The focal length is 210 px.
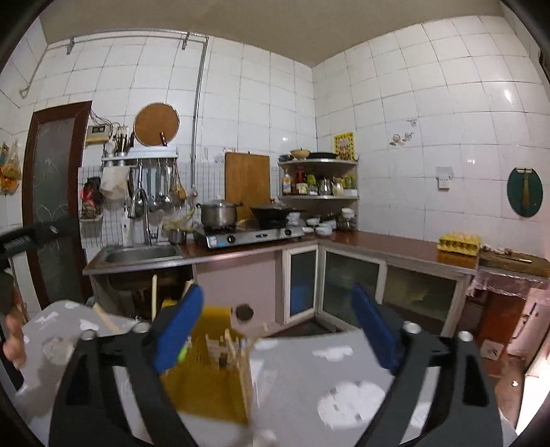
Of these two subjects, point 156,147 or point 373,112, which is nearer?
point 156,147

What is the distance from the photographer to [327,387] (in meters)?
0.272

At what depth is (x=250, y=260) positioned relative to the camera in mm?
1281

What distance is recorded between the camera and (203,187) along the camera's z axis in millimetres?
1577

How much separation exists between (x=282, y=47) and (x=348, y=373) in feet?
8.433

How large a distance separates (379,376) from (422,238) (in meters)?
1.450

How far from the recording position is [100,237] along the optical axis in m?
1.155

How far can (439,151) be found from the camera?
45.33 inches

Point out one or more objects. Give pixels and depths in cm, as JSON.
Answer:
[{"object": "holder", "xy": [210, 382], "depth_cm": 18.9}]

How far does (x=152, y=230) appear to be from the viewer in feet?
4.419

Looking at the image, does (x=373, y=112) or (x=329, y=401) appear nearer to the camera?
(x=329, y=401)

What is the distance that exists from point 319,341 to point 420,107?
178.3cm

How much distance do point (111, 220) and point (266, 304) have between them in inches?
50.50

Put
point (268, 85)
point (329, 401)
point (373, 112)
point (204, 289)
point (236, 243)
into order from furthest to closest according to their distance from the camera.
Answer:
point (268, 85), point (373, 112), point (236, 243), point (204, 289), point (329, 401)

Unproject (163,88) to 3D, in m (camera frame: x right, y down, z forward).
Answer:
(-0.905, -1.103, 1.262)

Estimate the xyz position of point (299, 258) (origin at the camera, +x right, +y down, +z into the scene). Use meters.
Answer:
(0.161, 0.224, 1.453)

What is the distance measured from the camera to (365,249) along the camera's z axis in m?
1.210

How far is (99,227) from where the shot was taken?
114.4cm
